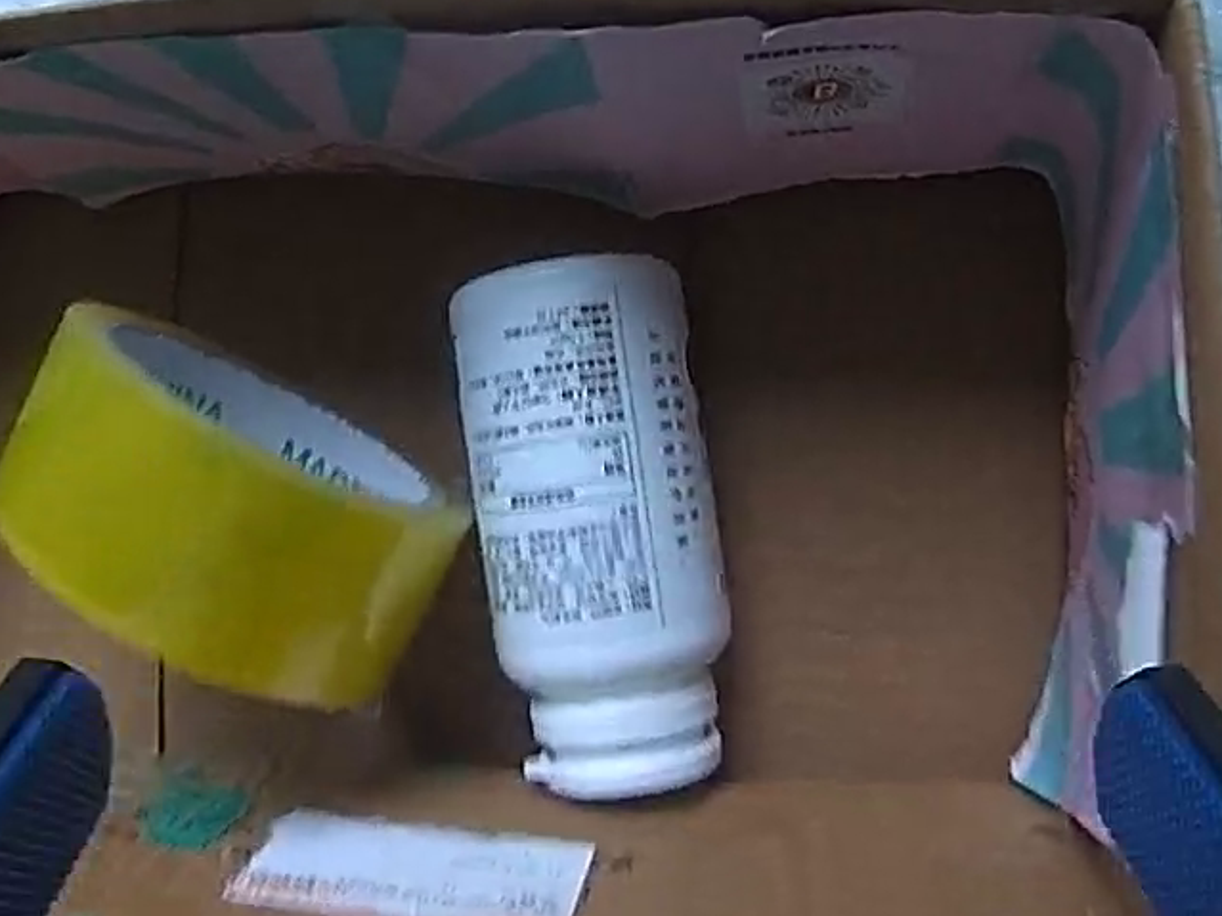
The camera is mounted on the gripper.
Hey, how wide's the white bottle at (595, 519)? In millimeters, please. That'd be about 46 millimeters.
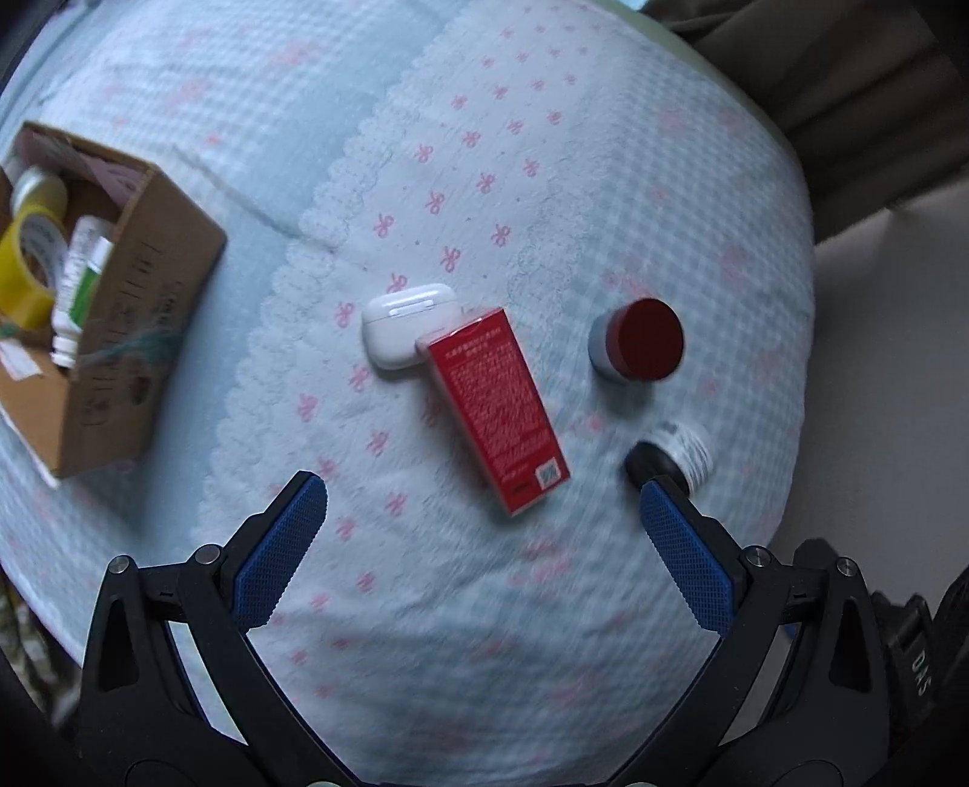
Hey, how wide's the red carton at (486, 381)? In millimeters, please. That'd be about 40 millimeters.
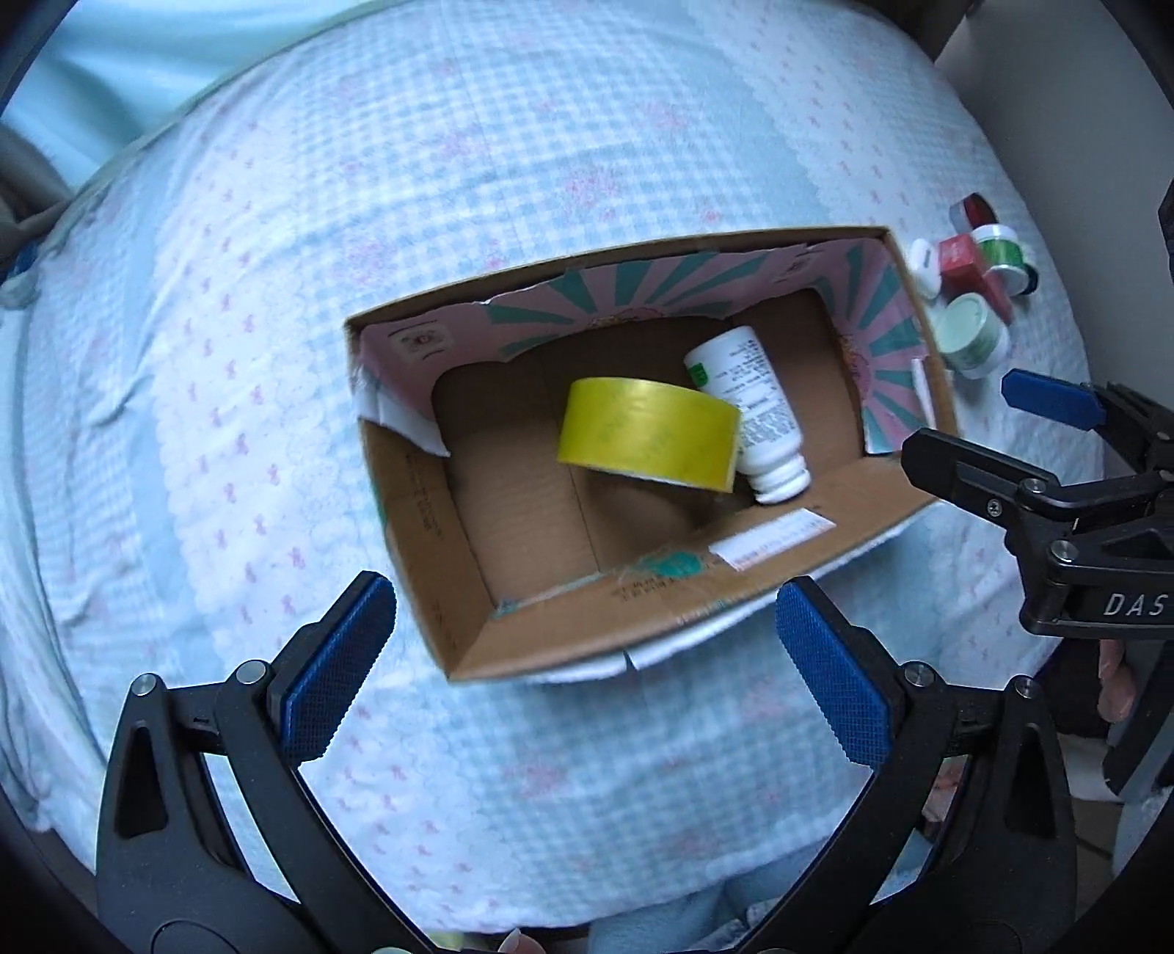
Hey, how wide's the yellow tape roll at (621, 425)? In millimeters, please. That'd be about 43 millimeters.
